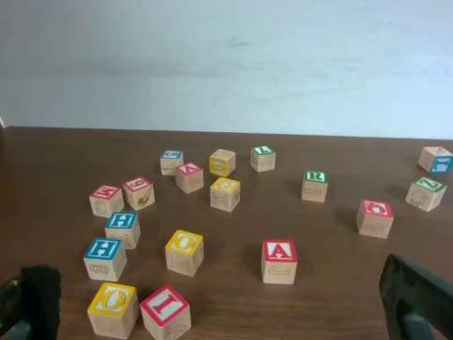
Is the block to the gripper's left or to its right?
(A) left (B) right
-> (B)
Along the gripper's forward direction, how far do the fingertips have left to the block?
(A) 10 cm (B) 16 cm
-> (B)
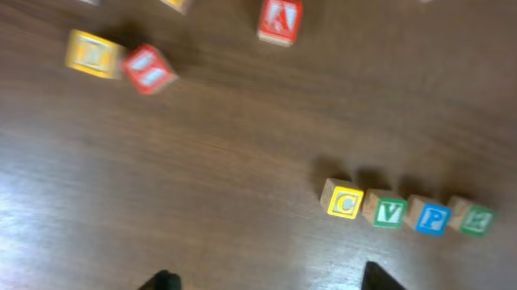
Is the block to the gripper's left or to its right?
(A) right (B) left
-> (A)
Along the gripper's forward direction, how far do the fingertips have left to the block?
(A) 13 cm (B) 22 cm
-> (B)
